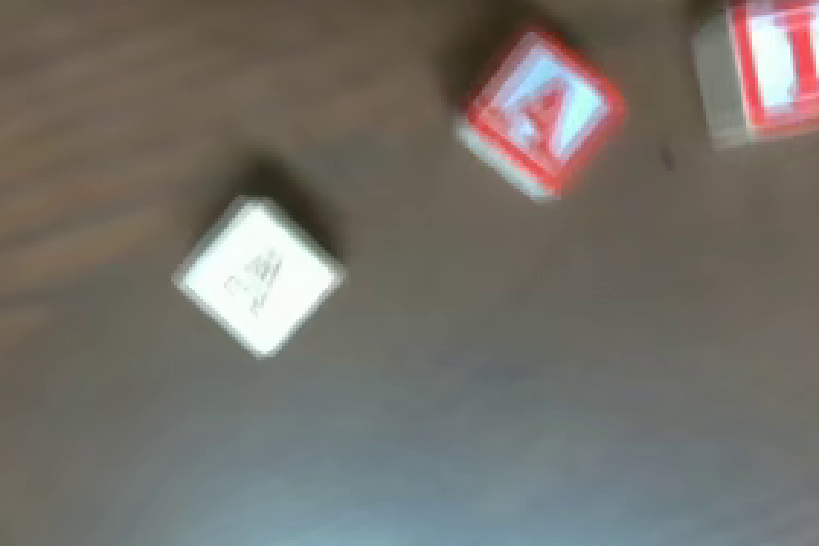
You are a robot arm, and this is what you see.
Query: Is the breadth of the white block smaller than 17 mm? True or false?
Result: false
